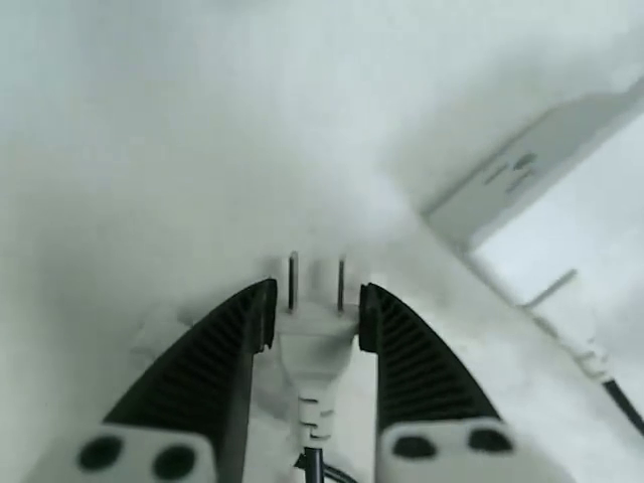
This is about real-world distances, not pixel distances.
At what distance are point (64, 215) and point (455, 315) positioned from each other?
13.3cm

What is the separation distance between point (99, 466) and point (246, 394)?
1.42 inches

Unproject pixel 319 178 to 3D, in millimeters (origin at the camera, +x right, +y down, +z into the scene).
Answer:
(1, -18, 143)

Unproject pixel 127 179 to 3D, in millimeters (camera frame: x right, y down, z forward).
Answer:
(-63, -18, 152)

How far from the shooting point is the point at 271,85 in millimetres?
140

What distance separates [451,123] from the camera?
13.2cm

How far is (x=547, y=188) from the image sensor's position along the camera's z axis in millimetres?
102

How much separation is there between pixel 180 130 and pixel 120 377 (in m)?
0.090

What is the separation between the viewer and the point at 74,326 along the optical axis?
0.533ft

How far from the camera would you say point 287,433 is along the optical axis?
0.157m

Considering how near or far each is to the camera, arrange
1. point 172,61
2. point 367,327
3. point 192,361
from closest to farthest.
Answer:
point 192,361, point 367,327, point 172,61

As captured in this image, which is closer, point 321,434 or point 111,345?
point 321,434

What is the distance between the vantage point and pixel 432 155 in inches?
5.31

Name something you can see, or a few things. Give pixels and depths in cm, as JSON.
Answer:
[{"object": "held plug", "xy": [314, 343], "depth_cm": 12.6}]

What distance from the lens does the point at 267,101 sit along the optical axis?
14.1 cm

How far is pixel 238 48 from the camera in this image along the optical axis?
140mm

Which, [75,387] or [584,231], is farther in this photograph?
[75,387]

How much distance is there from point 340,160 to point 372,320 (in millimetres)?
51
